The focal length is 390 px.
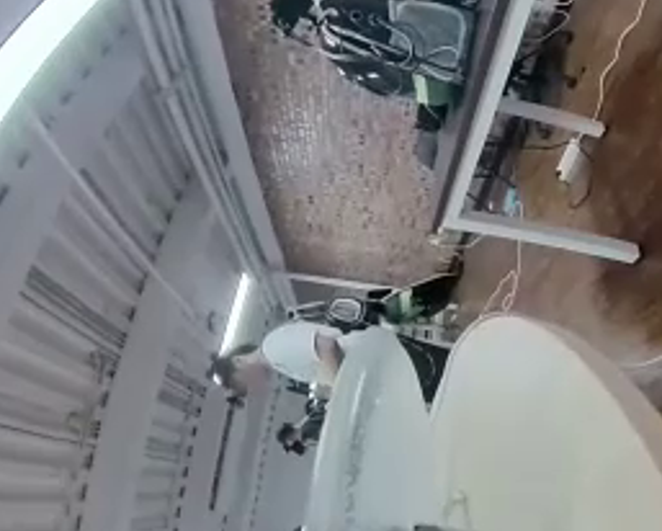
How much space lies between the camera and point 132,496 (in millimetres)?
2378

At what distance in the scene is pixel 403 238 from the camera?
412.0cm

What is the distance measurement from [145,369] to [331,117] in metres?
2.37

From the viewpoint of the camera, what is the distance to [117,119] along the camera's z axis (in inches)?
101.90

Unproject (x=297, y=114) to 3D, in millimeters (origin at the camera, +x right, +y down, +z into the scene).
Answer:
(-281, -1202, 3122)

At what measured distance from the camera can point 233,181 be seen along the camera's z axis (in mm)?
3831

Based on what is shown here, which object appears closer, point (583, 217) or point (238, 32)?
point (583, 217)

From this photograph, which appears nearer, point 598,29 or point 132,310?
point 598,29

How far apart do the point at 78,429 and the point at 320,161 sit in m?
2.81

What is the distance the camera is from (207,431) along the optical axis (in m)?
4.08

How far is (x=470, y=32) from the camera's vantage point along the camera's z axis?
0.76m

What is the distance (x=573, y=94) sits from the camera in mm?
1654

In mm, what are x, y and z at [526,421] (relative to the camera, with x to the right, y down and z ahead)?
(136, 107, 233)

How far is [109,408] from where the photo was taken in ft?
8.57

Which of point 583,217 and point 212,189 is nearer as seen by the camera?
point 583,217

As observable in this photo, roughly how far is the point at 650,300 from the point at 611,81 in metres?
0.97

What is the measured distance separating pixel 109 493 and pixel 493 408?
3006 mm
